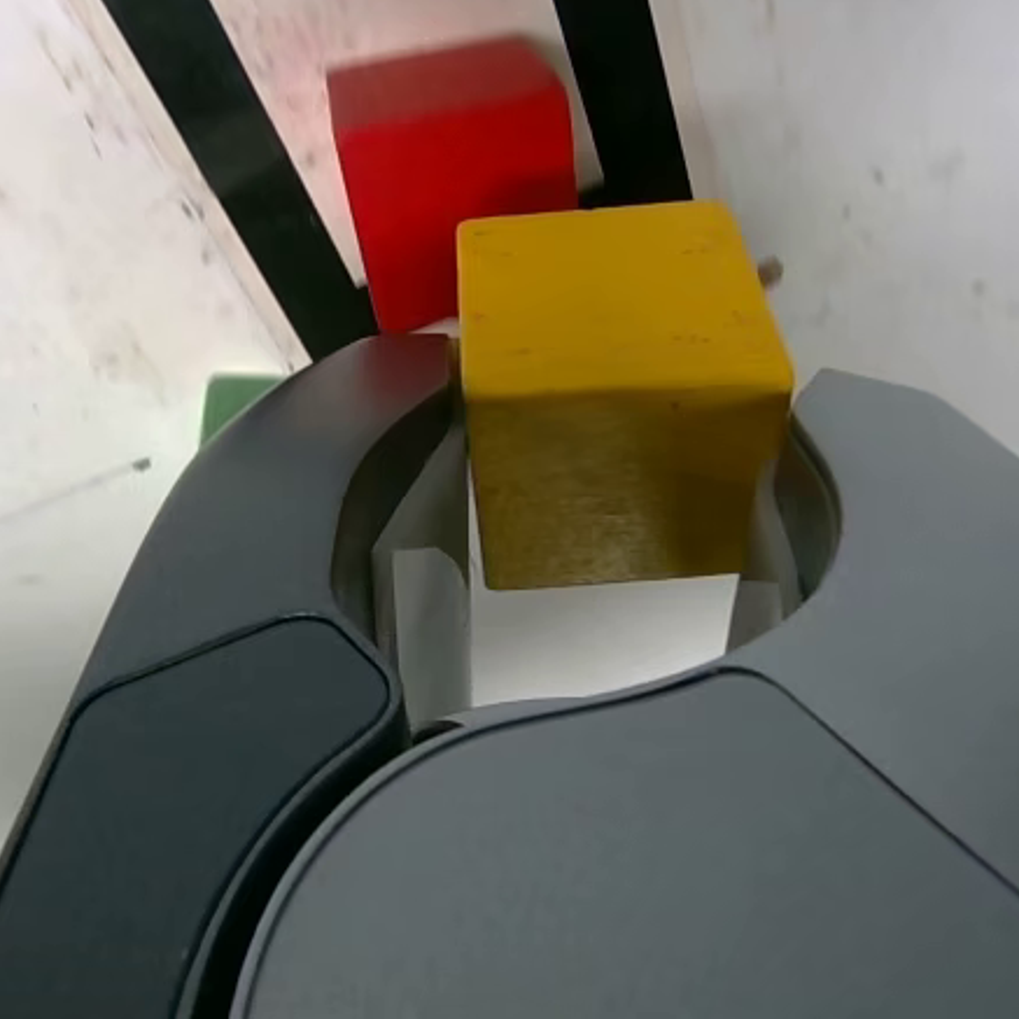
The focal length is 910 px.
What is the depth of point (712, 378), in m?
0.10
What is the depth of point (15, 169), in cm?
18.4
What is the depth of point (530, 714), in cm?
6.4
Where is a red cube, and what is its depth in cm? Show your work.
Pixel: (451, 134)
Edges: (350, 204), (572, 159)
Size in pixels = sqrt((572 - 350)**2 + (204 - 159)**2) = 227 px
Actual size ~ 3.9 cm
Depth = focal length * actual size / size in pixels = 910 * 3.9 / 227 = 15.6 cm
